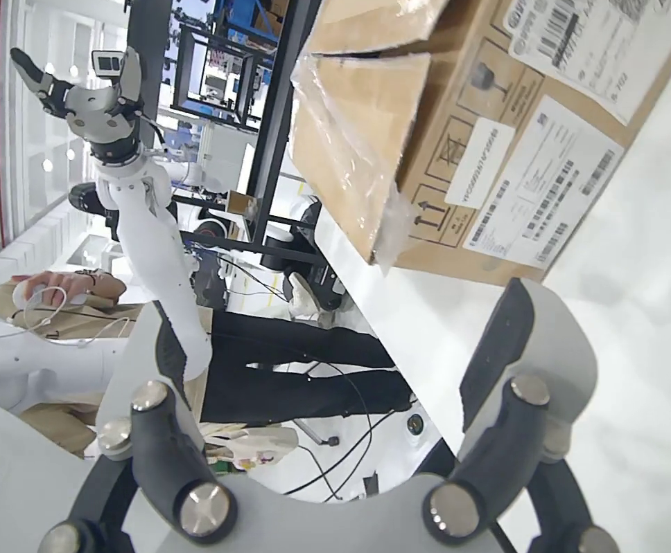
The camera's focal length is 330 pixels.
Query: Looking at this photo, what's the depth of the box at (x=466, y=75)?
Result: 15.9 centimeters.
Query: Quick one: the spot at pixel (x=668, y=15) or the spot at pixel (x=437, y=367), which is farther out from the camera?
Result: The spot at pixel (x=437, y=367).
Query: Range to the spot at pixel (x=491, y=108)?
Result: 17.2 centimeters.
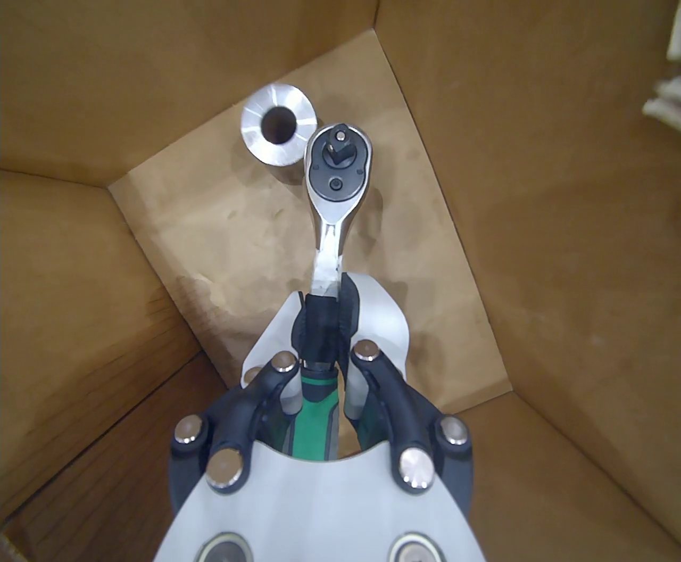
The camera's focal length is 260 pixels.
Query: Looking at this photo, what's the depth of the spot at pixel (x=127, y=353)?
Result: 14.7 centimeters.
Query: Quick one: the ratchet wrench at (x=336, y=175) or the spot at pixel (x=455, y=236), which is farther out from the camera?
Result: The spot at pixel (x=455, y=236).
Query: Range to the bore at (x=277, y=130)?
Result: 14.6 centimeters.
